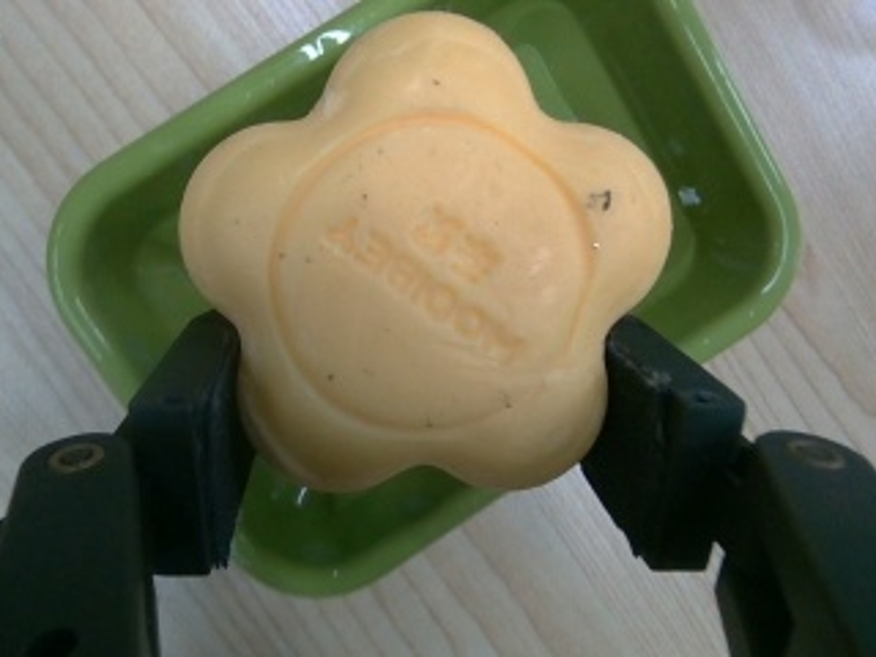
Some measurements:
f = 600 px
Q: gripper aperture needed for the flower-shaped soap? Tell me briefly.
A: About 5.8cm, judging by the image.
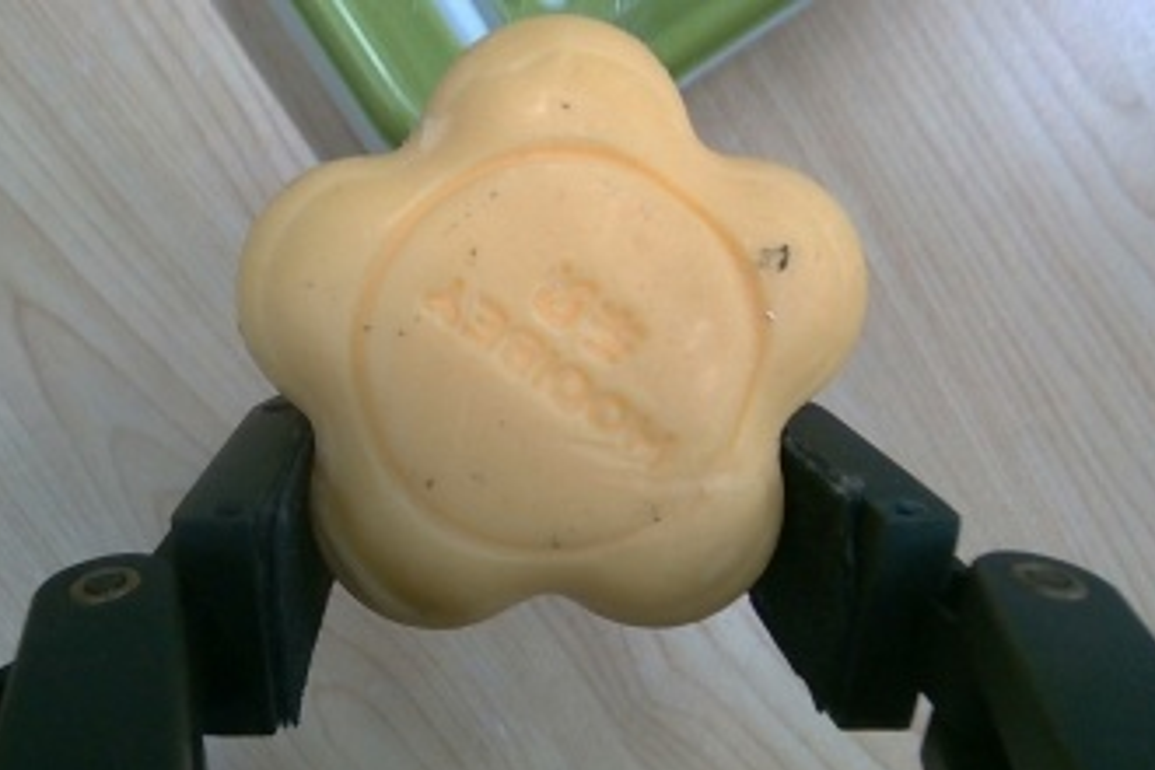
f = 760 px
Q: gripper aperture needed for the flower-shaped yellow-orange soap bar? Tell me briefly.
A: About 5.9cm, judging by the image.
